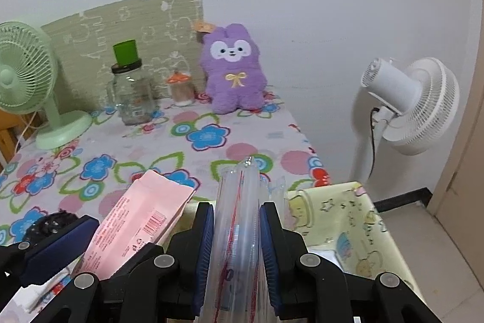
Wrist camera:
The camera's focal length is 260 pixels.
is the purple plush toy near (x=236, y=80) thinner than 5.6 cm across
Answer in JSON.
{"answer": false}

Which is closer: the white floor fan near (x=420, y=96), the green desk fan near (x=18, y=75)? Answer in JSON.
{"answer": "green desk fan"}

